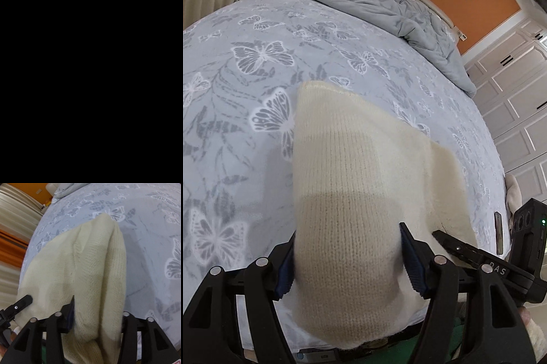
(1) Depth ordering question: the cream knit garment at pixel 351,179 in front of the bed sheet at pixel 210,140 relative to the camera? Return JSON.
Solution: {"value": true}
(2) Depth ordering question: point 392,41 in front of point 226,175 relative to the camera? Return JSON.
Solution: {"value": false}
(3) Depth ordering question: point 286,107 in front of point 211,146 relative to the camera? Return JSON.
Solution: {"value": false}
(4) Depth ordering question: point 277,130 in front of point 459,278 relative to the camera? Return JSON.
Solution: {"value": false}
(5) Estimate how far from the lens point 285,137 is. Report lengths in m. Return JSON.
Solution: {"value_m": 0.189}
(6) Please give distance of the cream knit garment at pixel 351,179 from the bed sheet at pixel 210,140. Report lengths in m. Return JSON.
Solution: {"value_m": 0.172}
